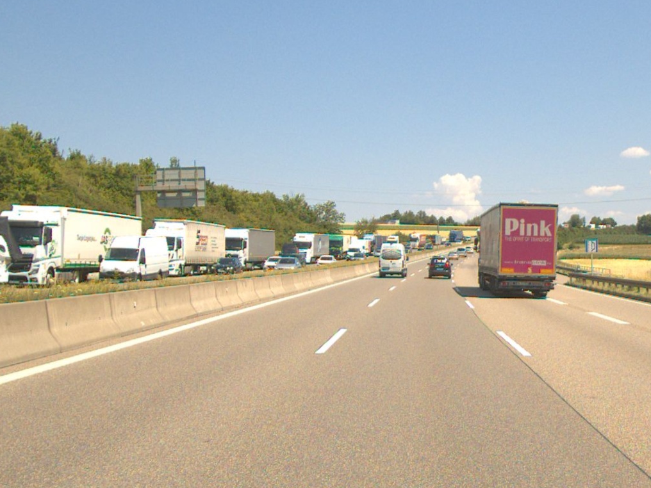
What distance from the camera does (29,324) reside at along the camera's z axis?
53.8 ft

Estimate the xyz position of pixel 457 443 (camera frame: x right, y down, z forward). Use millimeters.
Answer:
(1133, 1637, 8812)

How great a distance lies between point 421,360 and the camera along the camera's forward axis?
53.6 ft

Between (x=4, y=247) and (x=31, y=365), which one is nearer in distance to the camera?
(x=31, y=365)

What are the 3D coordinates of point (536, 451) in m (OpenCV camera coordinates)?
(1.75, 1.64, 8.43)

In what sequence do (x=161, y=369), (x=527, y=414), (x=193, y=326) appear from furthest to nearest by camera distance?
(x=193, y=326) > (x=161, y=369) > (x=527, y=414)

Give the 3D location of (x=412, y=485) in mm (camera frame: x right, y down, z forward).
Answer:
(601, 1596, 7145)

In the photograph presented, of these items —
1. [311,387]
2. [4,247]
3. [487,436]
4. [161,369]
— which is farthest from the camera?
[4,247]

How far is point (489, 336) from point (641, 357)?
15.2ft

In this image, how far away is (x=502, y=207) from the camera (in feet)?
142

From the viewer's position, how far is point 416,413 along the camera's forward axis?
34.4 ft

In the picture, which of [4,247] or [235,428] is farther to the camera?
[4,247]

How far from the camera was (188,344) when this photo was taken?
1902 centimetres

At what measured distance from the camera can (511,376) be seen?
1402cm

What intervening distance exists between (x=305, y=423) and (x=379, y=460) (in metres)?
1.90

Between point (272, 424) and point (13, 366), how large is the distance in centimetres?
662

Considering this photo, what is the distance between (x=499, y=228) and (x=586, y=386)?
31.3 meters

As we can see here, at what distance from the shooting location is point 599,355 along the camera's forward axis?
17421mm

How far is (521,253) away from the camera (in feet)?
143

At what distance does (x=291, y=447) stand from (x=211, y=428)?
1.40m

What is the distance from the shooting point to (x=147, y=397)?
11.9 metres

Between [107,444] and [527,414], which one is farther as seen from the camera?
[527,414]

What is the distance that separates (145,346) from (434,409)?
8827mm
